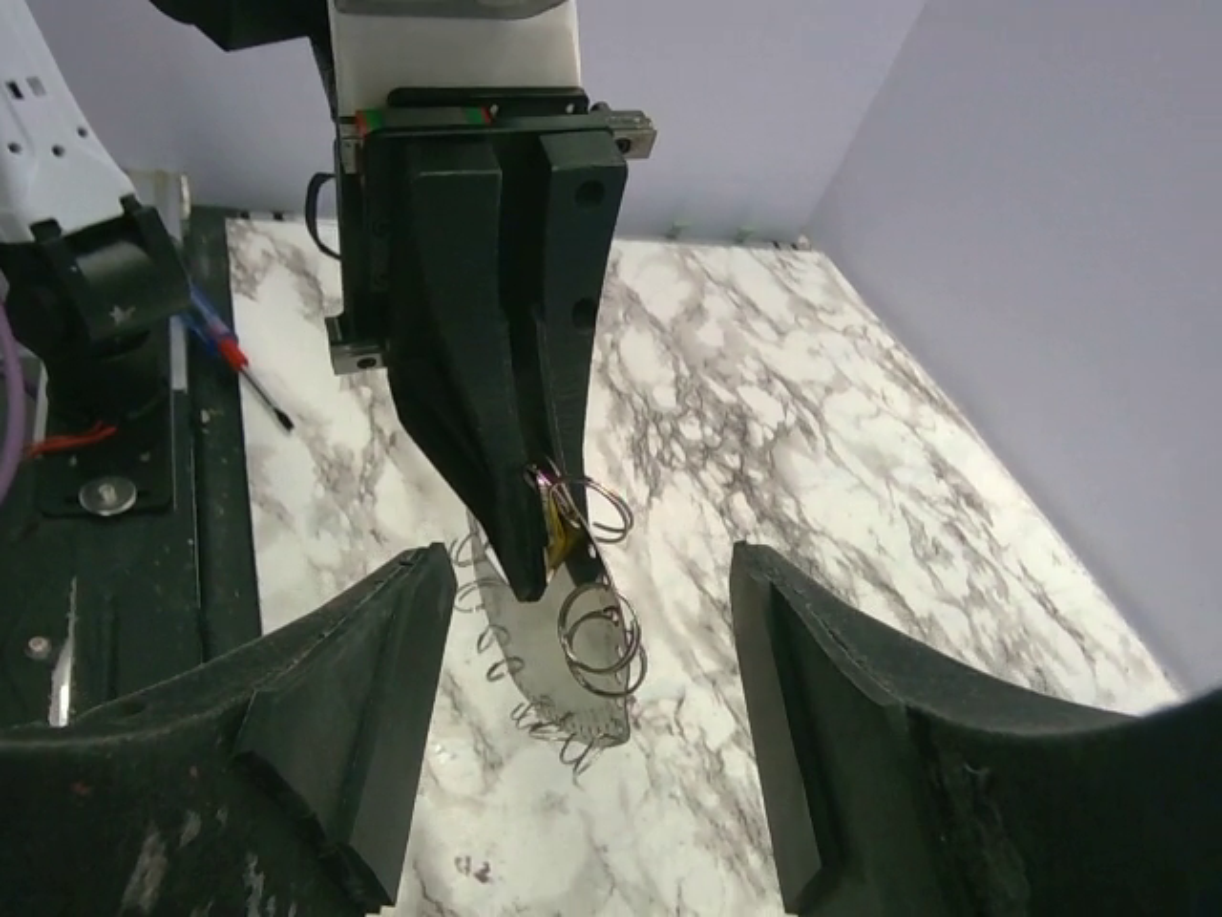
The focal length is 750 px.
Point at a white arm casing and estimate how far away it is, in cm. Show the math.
Pixel: (384, 52)
Edges: (335, 58), (576, 40)
Size in pixels = sqrt((576 - 335)**2 + (58 - 40)**2) = 242 px
Actual size ~ 5.5 cm
Depth = focal length * actual size / size in pixels = 750 * 5.5 / 242 = 17.0 cm
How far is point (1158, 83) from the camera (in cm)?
62.7
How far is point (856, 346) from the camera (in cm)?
84.7
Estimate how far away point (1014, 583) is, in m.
0.66
